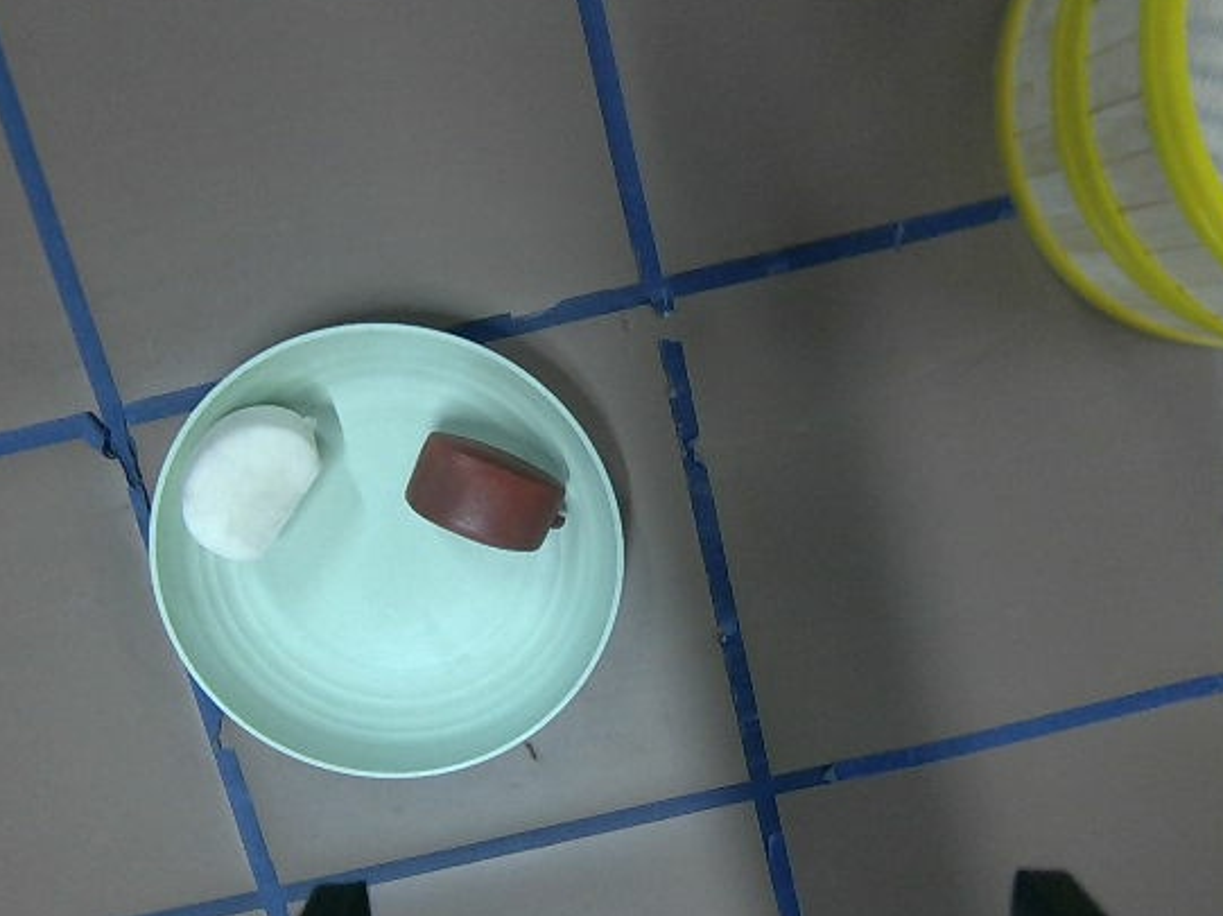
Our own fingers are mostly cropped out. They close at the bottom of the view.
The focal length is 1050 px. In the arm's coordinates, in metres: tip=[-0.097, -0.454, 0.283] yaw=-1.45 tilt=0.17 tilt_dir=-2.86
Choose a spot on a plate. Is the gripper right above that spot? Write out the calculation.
Plate: pixel (387, 645)
Where the gripper would land: (615, 492)
Error right in the picture ≈ -0.099 m
Error up in the picture ≈ -0.071 m
Picture right, in the arm's axes = (cos(yaw), sin(yaw)) = (cos(-1.45), sin(-1.45)) = (0.121, -0.993)
Picture up, in the arm's axes = (-sin(yaw), cos(yaw)) = (0.993, 0.121)
Move = error right · picture right + error up · picture up = -0.099 · (0.121, -0.993) + (-0.071) · (0.993, 0.121) = (-0.082, 0.090) m
Goal = tip + move = (-0.097, -0.454) + (-0.082, 0.090) = (-0.179, -0.364) m
Distance to move = √((-0.082)² + 0.090²) = 0.122 m
Lined up (within 0.02 m)? 0.122 ≥ 0.02, so no
